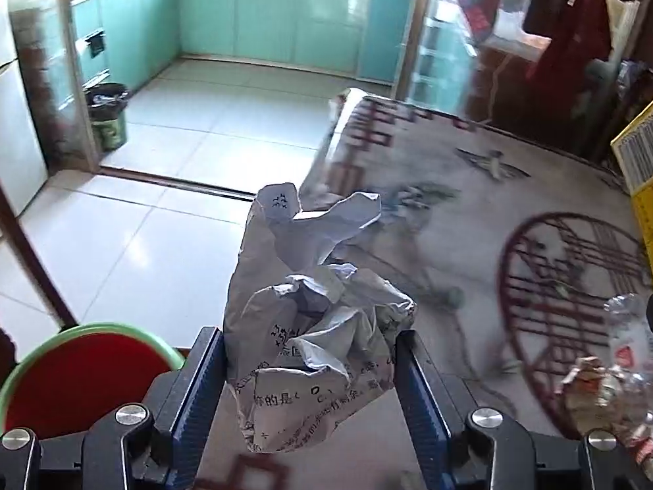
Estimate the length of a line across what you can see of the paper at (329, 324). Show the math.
Actual size: about 5.0 cm
Edges: (225, 312), (399, 332)
Size in the image = sqrt((399 - 225)^2 + (332 - 312)^2) = 175 px
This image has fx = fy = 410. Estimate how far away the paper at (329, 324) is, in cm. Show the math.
Depth = focal length * actual size / size in the image = 410 * 5.0 / 175 = 11.7 cm
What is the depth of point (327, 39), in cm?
242.0
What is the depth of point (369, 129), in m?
0.631
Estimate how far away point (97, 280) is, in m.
1.266
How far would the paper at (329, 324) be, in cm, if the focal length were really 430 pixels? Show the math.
Depth = focal length * actual size / size in the image = 430 * 5.0 / 175 = 12.3 cm
